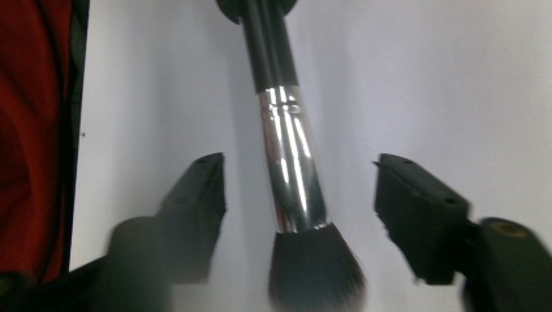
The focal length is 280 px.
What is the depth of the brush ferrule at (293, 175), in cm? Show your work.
True span ~ 4.9 cm
Endpoints: (277, 88), (304, 231)
Span in pixels = sqrt((304 - 277)**2 + (231 - 88)**2) = 146 px
Depth = focal length * true span / span in pixels = 280 * 4.9 / 146 = 9.4 cm
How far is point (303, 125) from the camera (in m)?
0.097
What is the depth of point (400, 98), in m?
0.160
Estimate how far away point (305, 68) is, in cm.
16.1
